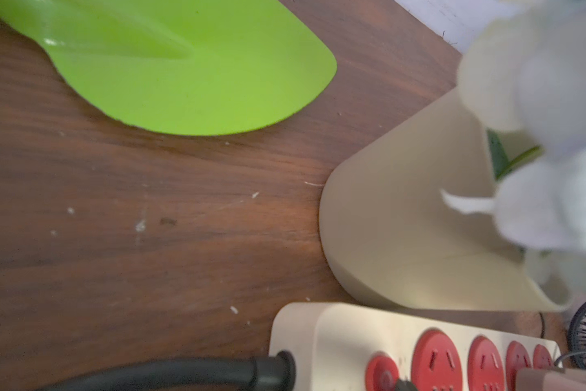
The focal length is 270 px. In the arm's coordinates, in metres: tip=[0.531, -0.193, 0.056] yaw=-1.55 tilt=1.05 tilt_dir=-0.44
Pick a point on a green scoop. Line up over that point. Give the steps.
Green scoop: pixel (188, 61)
Spot straight below the gripper: (325, 379)
Gap right in the image ≈ -0.063 m
Gap up in the image ≈ 0.103 m
Image right, in the arm's axes = (cos(yaw), sin(yaw)) = (cos(-1.55), sin(-1.55)) = (0.021, -1.000)
Image up, in the arm's axes = (-sin(yaw), cos(yaw)) = (1.000, 0.021)
Move = gap right × image right + gap up × image up = -0.063 × (0.021, -1.000) + 0.103 × (1.000, 0.021) = (0.102, 0.065) m
New position = tip + move = (0.531, -0.193) + (0.102, 0.065) = (0.633, -0.128) m
Length of the move = √(0.102² + 0.065²) = 0.121 m
Lined up to begin with (within 0.02 m)? 0.121 ≥ 0.02, so no
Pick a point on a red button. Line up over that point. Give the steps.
Red button: pixel (380, 378)
Spot straight below the gripper: (325, 379)
Gap right in the image ≈ 0.014 m
Gap up in the image ≈ 0.001 m
Image right, in the arm's axes = (cos(yaw), sin(yaw)) = (cos(-1.55), sin(-1.55)) = (0.021, -1.000)
Image up, in the arm's axes = (-sin(yaw), cos(yaw)) = (1.000, 0.021)
Move = gap right × image right + gap up × image up = 0.014 × (0.021, -1.000) + 0.001 × (1.000, 0.021) = (0.001, -0.014) m
New position = tip + move = (0.531, -0.193) + (0.001, -0.014) = (0.532, -0.207) m
Length of the move = √(0.001² + (-0.014)²) = 0.014 m
Lined up to begin with (within 0.02 m)? 0.014 < 0.02, so yes
